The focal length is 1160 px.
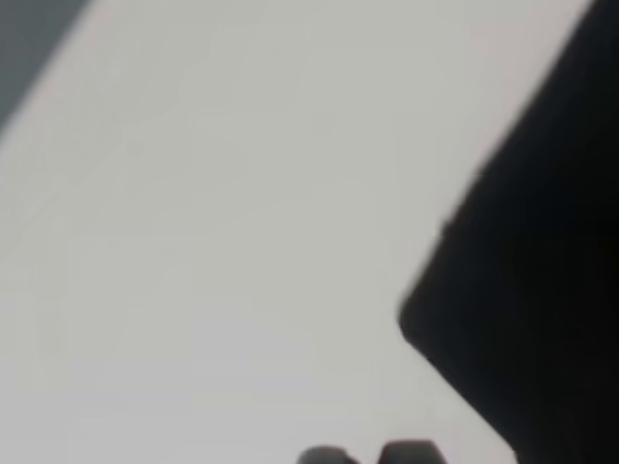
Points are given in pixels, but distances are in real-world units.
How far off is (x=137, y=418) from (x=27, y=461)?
0.100 ft

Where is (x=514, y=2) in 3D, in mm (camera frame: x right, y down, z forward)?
(40, -45, 225)

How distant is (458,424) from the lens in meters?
0.22

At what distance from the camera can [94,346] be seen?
25.7 cm

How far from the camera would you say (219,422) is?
0.783 ft

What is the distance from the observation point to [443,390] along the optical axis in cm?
22.0

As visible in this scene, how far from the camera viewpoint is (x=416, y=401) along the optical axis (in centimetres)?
22.1

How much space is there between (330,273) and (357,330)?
1.3 cm

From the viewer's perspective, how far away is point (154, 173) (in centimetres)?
25.9

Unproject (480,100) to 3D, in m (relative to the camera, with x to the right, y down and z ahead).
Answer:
(0.033, -0.025, 0.224)

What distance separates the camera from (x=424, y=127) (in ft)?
0.74

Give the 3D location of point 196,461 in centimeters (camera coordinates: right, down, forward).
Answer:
(-2.3, 4.7, 24.0)

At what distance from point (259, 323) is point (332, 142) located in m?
0.04

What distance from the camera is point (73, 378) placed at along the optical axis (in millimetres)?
259

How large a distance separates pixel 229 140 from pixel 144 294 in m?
0.04

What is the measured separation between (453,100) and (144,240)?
76mm

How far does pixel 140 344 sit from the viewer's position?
0.824 feet
